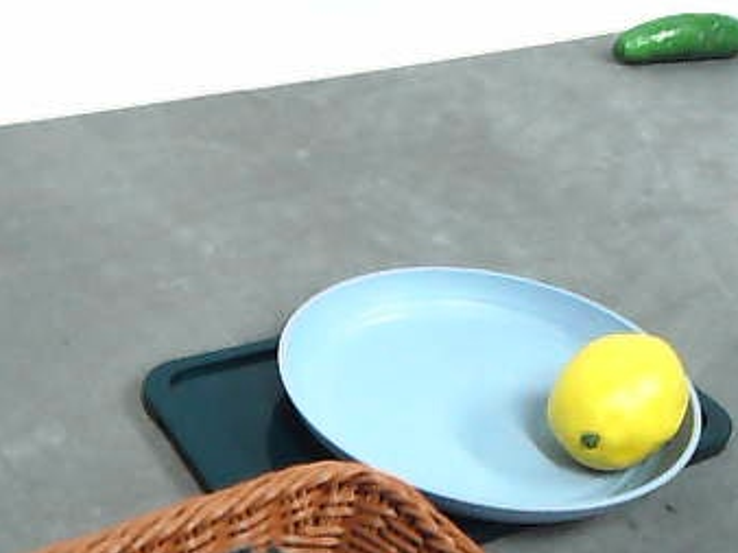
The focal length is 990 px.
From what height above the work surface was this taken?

Around 30.9 cm.

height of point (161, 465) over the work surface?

Around 0.0 cm.

